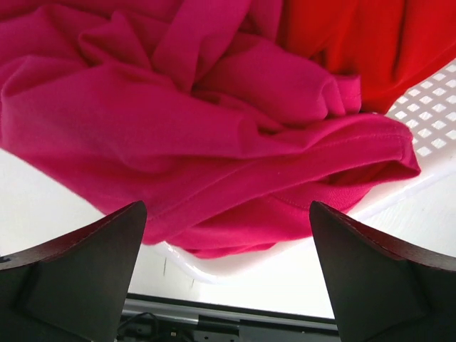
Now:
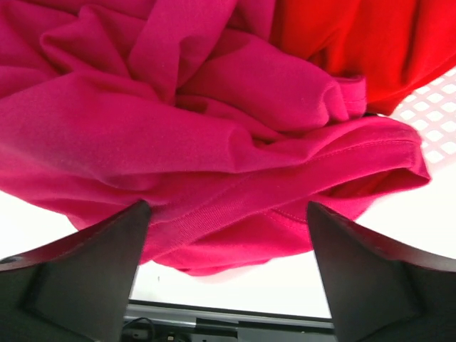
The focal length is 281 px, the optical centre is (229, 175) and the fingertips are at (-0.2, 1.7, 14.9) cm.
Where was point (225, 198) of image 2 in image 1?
[230, 182]
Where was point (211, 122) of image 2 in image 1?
[222, 112]
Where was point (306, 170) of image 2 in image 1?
[305, 159]
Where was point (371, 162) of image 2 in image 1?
[365, 154]
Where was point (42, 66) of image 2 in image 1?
[77, 59]
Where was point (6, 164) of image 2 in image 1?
[42, 140]
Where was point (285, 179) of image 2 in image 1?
[286, 166]
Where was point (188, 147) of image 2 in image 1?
[201, 132]
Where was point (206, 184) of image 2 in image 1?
[215, 168]
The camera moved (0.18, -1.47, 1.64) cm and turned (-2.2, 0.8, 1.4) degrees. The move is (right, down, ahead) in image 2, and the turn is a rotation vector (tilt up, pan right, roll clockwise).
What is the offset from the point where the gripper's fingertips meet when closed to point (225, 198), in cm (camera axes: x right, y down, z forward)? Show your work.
Match in image 1: (230, 182)
Lens distortion: small
Without the rotation = (230, 182) rotated by (2.2, -0.8, -1.4) degrees = (226, 171)
Shift in y = 171 − 198 = -27 px
Pixels from centre = 171 − 175 = -4 px
Depth = (focal length × move down − pixels from centre × move ahead) ÷ shift = (281 × (-1.47) − (-4) × 1.64) ÷ (-27) = (-413.07 − (-6.56)) ÷ (-27) = -406.51 ÷ (-27) = 15.1 cm
Right of the camera = (x − centre x) × depth ÷ focal length = (225 − 229) × 15.1 ÷ 281 = -0.2 cm
Down from the camera = (y − centre y) × depth ÷ focal length = (198 − 175) × 15.1 ÷ 281 = 1.2 cm
From the fingertips = (right, down, depth) − fingertips = (-0.2, 1.2, 15.1) − (-0.2, 1.7, 14.9) = (0.0, -0.5, 0.2) cm
Between the fingers? yes
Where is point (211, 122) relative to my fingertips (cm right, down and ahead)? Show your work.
Match in image 1: (222, 112)
Lens distortion: small
Without the rotation = (222, 112) rotated by (2.2, -0.8, -1.4) degrees = (216, 101)
Shift in y = 101 − 122 = -21 px
Pixels from centre = 101 − 175 = -74 px
Depth = (focal length × move down − pixels from centre × move ahead) ÷ shift = (281 × (-1.47) − (-74) × 1.64) ÷ (-21) = (-413.07 − (-121.36)) ÷ (-21) = -291.71 ÷ (-21) = 13.9 cm
Right of the camera = (x − centre x) × depth ÷ focal length = (211 − 229) × 13.9 ÷ 281 = -0.9 cm
Down from the camera = (y − centre y) × depth ÷ focal length = (122 − 175) × 13.9 ÷ 281 = -2.6 cm
From the fingertips = (right, down, depth) − fingertips = (-0.9, -2.6, 13.9) − (-0.2, 1.7, 14.9) = (-0.7, -4.3, -1.0) cm
Between the fingers? no
